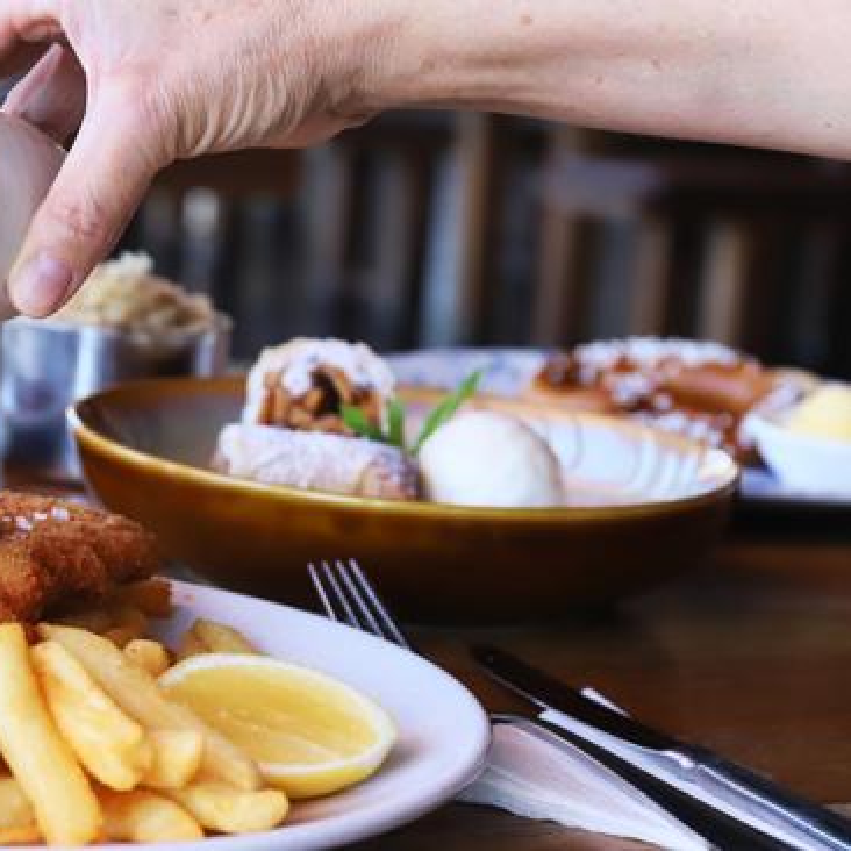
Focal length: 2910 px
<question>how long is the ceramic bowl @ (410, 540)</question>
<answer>approximately 20.6 cm</answer>
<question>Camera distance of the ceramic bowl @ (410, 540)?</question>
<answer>approximately 92.8 cm</answer>
